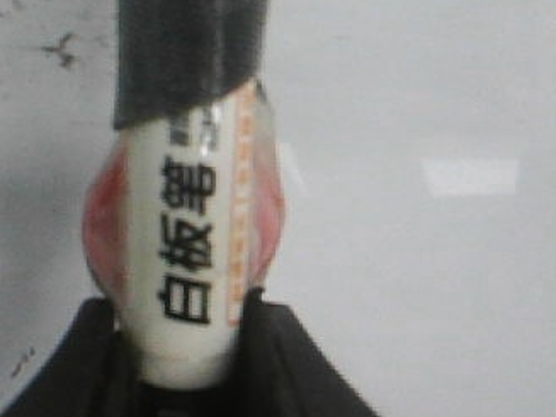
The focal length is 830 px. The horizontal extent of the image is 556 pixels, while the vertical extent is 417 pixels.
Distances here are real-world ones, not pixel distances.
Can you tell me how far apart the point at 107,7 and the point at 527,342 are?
0.468 ft

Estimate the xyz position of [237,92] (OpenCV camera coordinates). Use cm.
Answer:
(-0.5, -1.4, 9.8)

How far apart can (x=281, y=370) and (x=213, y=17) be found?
0.139 ft

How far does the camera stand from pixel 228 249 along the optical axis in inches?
4.10

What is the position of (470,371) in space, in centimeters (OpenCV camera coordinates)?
(5.1, 4.4, 23.4)

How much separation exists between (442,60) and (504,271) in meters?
0.064

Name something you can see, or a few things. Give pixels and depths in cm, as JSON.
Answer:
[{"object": "marker", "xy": [192, 230], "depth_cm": 10.2}]

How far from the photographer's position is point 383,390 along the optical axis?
23.7cm

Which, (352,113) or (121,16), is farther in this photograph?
(352,113)

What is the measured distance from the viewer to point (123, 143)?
104mm

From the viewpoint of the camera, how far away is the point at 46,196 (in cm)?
17.7

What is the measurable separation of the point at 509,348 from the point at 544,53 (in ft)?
0.293

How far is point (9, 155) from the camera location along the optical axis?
16.9cm

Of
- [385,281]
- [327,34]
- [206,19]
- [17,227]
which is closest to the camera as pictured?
[206,19]

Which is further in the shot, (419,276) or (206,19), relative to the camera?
(419,276)

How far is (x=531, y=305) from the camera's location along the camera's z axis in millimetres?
219

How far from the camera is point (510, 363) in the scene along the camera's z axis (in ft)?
0.764

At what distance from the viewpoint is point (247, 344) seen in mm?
110
